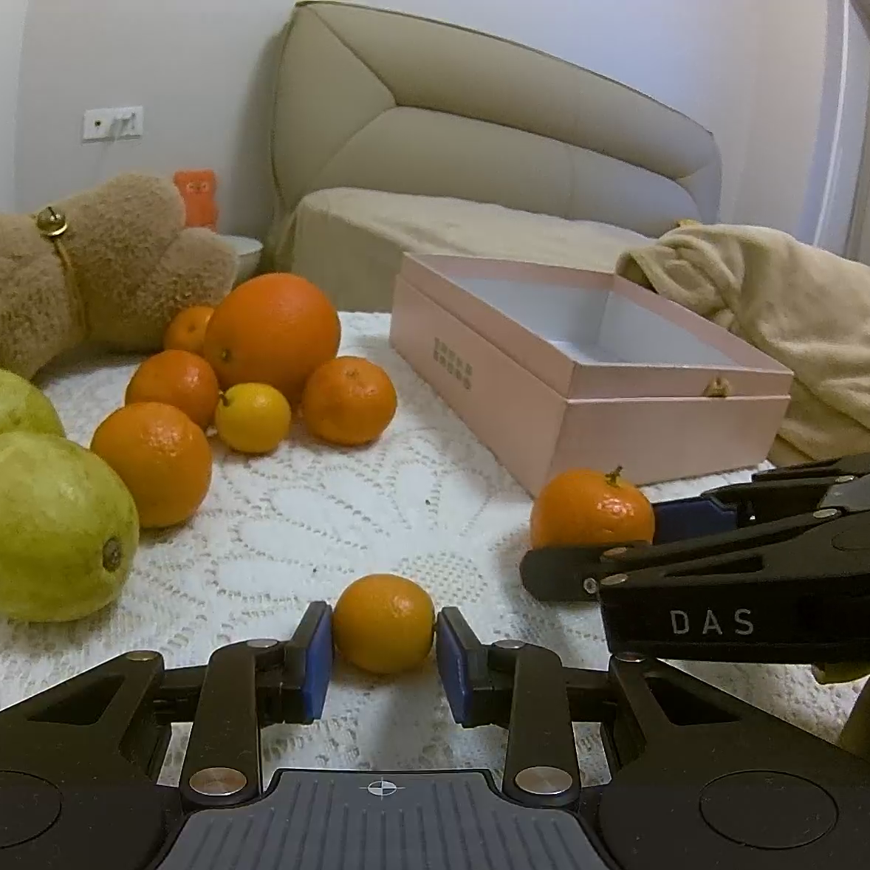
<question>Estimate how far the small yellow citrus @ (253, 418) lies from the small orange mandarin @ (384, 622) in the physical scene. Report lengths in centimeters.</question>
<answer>12.7</answer>
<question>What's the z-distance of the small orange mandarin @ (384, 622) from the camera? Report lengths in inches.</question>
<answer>5.5</answer>
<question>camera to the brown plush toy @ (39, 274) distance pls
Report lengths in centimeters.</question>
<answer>23.2</answer>
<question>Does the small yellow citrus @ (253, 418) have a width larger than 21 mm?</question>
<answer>yes</answer>
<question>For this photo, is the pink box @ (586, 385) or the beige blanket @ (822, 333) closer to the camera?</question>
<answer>pink box</answer>
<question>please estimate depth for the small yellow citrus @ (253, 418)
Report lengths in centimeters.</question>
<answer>23.4</answer>
